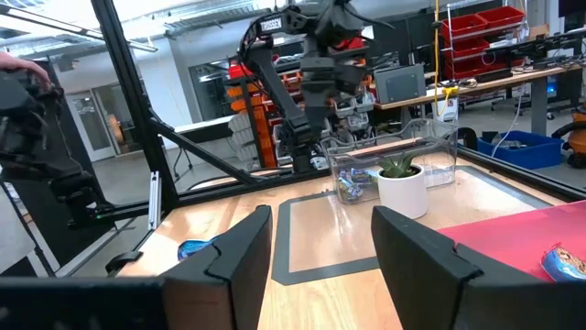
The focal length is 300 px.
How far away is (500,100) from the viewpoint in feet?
13.127

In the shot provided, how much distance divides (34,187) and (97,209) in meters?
2.192

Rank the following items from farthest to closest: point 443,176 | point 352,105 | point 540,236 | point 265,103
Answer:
1. point 265,103
2. point 352,105
3. point 443,176
4. point 540,236

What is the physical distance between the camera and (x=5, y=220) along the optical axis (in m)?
2.100

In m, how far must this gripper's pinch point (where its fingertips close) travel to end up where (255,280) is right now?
0.040

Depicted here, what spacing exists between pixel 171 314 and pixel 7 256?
2.898m

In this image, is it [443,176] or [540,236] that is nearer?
[540,236]

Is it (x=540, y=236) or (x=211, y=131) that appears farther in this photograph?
(x=211, y=131)

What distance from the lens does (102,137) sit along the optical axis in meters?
4.726

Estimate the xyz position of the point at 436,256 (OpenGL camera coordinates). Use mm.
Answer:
(33, -20, -68)

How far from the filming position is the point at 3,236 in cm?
205.2

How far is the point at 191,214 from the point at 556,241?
2.151 ft

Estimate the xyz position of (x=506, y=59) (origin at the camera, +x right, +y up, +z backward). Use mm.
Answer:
(2859, 1454, -3943)

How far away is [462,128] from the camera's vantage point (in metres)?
0.757

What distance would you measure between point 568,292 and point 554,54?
4236mm

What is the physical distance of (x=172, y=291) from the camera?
0.117 ft

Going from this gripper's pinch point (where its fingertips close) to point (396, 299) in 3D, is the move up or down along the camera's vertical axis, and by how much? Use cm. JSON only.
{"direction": "down", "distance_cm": 2.0}

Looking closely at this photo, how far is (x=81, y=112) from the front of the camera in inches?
179.80

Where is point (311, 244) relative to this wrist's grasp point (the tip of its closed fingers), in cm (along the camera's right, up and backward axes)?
(1.8, -10.4, -36.4)

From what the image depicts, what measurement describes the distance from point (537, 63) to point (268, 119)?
2.374 metres

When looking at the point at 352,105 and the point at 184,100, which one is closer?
the point at 352,105

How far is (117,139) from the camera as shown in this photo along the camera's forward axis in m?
4.828

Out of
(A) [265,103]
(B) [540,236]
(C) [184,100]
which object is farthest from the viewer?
(C) [184,100]

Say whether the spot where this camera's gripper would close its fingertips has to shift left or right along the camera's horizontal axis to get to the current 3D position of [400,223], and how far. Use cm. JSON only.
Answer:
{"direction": "right", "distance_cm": 2.1}

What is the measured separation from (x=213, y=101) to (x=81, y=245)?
3121 millimetres

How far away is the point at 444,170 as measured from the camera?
0.550 meters

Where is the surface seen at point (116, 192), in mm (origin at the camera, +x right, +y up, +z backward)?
(-2197, -305, -3645)
